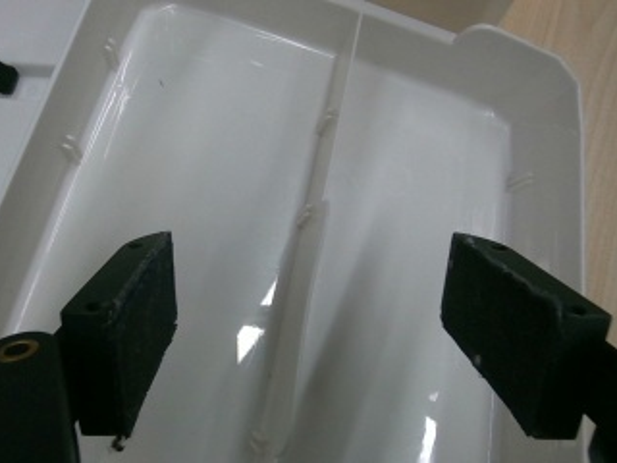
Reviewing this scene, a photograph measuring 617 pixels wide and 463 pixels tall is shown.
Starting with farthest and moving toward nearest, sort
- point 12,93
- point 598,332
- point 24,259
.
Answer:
point 12,93, point 24,259, point 598,332

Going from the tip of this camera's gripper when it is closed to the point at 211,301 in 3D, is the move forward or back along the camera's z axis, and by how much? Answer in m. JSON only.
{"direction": "forward", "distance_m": 0.039}

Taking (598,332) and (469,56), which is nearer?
(598,332)

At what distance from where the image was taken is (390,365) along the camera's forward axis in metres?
0.157

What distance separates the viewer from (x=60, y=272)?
139 mm

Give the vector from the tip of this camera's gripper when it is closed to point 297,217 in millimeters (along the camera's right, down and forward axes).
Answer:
(-5, -13, 59)

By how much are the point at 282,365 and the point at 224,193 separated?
0.226 feet

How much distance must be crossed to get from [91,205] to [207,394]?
0.262 feet

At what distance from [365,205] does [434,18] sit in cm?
8.4

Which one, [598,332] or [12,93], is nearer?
[598,332]

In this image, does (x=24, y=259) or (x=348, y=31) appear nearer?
(x=24, y=259)

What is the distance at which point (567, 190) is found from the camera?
0.506 ft

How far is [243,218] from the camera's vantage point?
165 mm

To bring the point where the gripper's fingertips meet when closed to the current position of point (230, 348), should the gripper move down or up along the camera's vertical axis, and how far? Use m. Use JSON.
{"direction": "down", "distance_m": 0.035}

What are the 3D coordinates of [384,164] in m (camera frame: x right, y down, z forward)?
(0.032, -0.028, 0.182)

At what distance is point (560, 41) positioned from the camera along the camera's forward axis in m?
0.206

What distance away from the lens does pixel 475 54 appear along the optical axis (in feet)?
0.551

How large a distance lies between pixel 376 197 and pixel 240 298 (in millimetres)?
70

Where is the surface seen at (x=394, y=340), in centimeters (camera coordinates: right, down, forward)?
(3.2, 4.1, 16.0)

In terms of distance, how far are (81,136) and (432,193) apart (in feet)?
0.460

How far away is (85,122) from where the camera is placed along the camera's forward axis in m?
0.150

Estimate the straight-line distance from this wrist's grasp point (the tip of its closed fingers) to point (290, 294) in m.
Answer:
0.051

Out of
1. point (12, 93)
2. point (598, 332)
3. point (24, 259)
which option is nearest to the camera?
point (598, 332)

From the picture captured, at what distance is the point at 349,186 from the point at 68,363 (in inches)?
5.23

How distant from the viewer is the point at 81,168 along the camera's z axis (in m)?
0.149

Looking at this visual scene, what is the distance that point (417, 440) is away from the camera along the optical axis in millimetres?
151

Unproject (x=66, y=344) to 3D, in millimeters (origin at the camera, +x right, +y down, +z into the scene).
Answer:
(-39, 18, 64)
